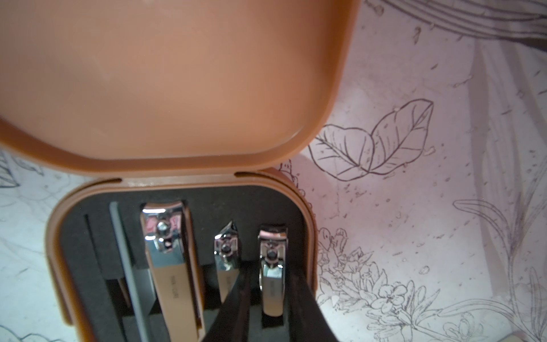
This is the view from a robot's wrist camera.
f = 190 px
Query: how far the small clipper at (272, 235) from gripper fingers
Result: It's 2.7 cm.
